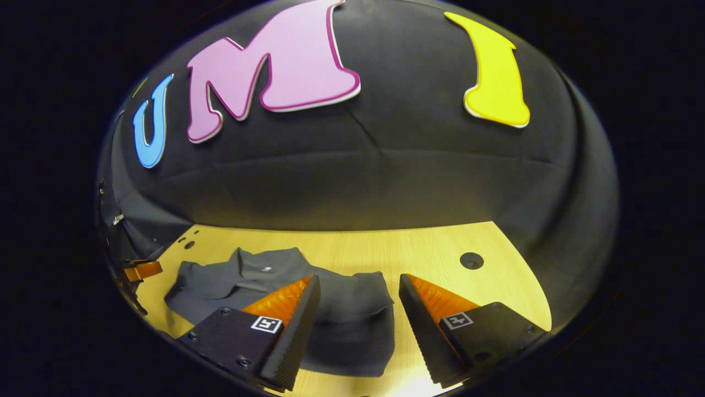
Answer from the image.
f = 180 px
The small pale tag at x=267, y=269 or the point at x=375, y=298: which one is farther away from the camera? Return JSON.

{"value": "small pale tag at x=267, y=269"}

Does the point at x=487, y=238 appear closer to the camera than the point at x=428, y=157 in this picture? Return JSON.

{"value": false}

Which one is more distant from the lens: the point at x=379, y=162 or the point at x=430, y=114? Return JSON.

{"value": "point at x=379, y=162"}

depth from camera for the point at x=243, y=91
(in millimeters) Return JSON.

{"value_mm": 184}

